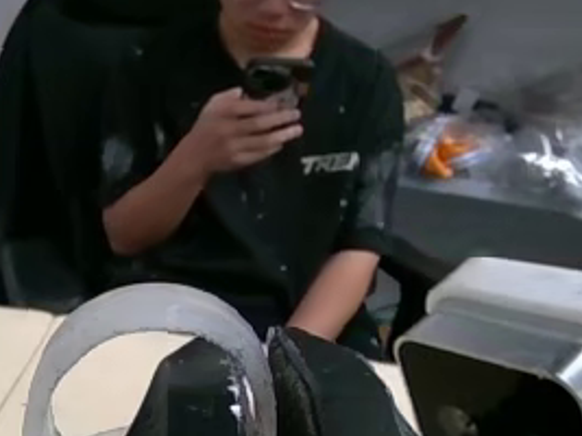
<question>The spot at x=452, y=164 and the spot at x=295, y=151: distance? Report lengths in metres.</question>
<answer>0.535 m</answer>
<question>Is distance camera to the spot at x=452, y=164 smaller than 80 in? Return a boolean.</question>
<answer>true</answer>
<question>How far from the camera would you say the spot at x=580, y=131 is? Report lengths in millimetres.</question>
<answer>1625 mm</answer>
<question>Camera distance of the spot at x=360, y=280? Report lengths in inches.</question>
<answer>45.5 in</answer>
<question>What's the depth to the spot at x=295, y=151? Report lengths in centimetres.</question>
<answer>112.1 cm</answer>
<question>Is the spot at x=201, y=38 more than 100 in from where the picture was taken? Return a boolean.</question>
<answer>false</answer>
